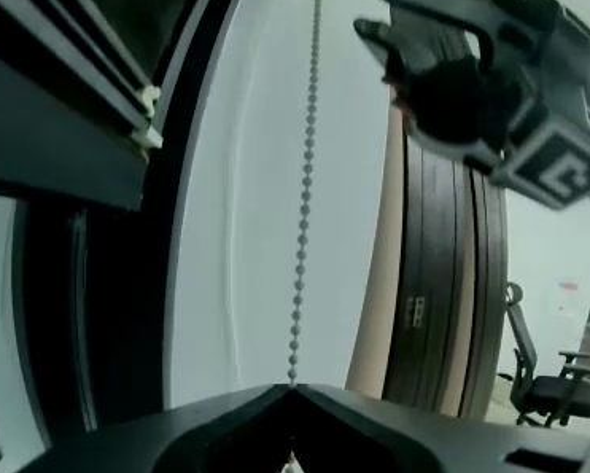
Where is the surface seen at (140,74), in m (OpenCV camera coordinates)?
(-0.141, -0.156, 0.181)

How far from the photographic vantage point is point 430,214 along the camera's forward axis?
44.0cm

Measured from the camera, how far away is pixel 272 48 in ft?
0.966

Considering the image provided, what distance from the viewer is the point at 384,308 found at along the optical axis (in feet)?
1.246

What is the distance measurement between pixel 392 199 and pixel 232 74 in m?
0.302

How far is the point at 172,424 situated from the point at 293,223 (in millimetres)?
252

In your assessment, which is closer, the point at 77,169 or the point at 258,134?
the point at 77,169

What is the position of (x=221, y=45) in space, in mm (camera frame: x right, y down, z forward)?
(-96, -262, 277)

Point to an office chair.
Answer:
[554, 395]

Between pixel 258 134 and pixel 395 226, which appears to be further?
pixel 395 226

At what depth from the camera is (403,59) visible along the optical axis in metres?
0.145

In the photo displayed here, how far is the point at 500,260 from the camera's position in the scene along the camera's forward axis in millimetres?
552

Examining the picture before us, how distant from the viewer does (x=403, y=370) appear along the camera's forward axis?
403 mm

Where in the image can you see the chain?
[307, 175]

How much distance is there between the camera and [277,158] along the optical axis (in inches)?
11.48

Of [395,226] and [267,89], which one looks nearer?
[267,89]

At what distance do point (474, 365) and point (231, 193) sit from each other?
80.0 centimetres

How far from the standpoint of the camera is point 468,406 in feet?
1.809

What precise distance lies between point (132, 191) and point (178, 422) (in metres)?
0.242
